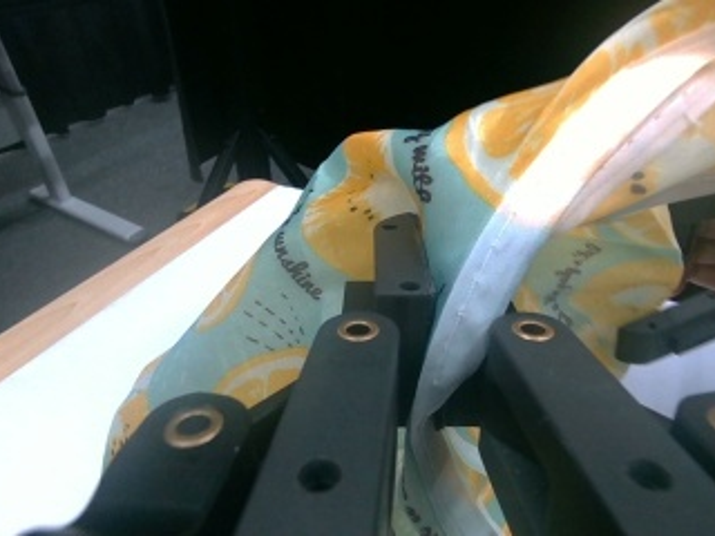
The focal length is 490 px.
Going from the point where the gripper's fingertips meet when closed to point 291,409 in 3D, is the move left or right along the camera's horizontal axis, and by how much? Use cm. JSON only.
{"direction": "left", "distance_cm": 1.9}

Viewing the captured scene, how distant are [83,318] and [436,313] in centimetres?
39.4

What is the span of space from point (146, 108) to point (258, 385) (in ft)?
8.244

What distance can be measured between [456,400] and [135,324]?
1.162 ft

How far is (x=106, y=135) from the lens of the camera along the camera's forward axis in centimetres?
211.0

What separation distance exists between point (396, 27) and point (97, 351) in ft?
3.331

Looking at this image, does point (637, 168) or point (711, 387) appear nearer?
point (637, 168)

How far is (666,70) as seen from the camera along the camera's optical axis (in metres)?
0.086

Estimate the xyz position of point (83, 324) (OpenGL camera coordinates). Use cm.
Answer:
(-21.1, -4.4, -38.7)

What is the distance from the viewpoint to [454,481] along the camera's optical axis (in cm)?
9.4

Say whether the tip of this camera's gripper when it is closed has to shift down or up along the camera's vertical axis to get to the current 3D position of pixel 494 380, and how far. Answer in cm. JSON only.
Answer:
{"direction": "down", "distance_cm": 2.4}

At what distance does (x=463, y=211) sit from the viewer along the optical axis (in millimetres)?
101

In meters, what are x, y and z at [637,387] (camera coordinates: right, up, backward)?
(0.200, -0.085, -0.332)

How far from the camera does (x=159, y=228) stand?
1579mm

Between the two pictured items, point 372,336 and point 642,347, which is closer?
point 372,336

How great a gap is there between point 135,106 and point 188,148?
114.4cm

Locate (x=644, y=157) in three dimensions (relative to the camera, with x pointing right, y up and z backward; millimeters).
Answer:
(53, 20, -86)

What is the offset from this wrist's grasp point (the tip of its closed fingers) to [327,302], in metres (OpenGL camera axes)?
(-0.019, -0.014, -0.025)

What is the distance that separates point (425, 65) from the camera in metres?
1.130

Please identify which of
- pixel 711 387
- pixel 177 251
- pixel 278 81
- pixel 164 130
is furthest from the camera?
pixel 164 130

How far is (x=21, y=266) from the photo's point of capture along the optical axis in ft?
4.786

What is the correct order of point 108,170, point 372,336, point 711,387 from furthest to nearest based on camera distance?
1. point 108,170
2. point 711,387
3. point 372,336

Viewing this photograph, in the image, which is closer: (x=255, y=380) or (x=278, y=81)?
(x=255, y=380)

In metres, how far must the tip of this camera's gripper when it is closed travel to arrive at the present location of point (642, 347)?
0.130

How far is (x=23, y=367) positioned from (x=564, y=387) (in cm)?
39.8

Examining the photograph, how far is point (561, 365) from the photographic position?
0.221ft

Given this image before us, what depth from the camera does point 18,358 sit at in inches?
14.72
